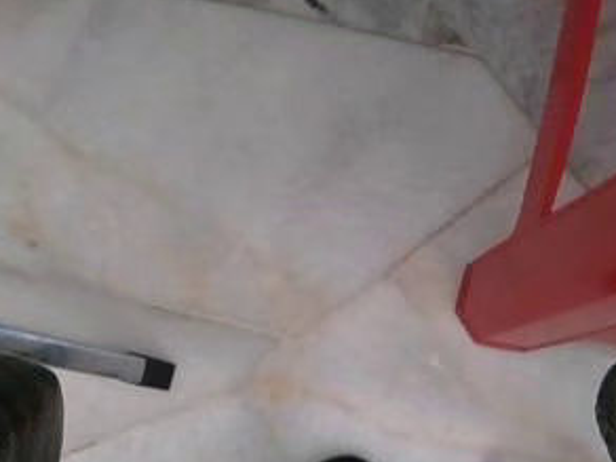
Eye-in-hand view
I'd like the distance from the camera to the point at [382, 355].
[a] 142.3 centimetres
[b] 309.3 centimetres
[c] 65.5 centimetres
[c]
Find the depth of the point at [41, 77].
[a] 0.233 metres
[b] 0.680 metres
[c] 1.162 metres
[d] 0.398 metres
[b]
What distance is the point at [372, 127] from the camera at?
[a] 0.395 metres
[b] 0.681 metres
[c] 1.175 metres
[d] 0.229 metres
[b]
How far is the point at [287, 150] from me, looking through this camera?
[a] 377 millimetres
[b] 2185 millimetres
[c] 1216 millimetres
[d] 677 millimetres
[d]
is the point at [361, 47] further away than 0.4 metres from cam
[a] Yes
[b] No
[a]
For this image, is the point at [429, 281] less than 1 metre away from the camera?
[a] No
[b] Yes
[b]
